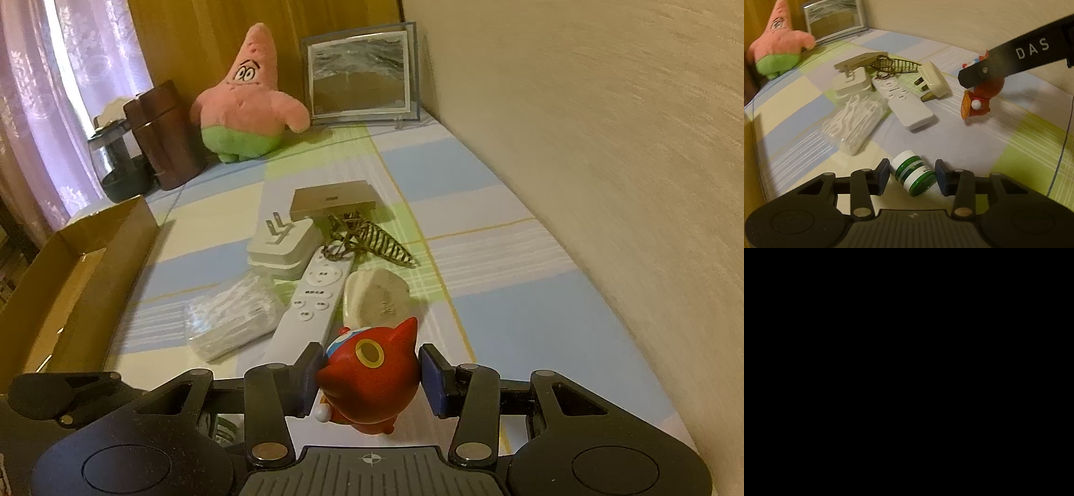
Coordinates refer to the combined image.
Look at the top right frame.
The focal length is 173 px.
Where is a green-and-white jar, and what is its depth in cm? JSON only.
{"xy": [914, 173], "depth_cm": 13.3}
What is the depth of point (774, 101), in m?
0.302
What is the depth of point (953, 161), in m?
0.174
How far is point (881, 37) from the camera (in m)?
0.460
